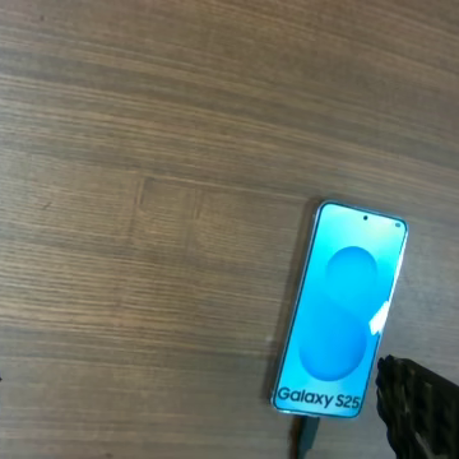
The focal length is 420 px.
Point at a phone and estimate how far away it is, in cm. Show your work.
Pixel: (357, 236)
Endpoints: (316, 414), (365, 211)
Size in the image = sqrt((365 - 316)^2 + (414 - 211)^2) = 209 px
True size ≈ 14.4 cm
Depth = focal length * true size / size in the image = 420 * 14.4 / 209 = 28.9 cm
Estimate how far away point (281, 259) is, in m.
0.28
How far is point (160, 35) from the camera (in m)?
0.25
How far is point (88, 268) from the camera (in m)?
0.25
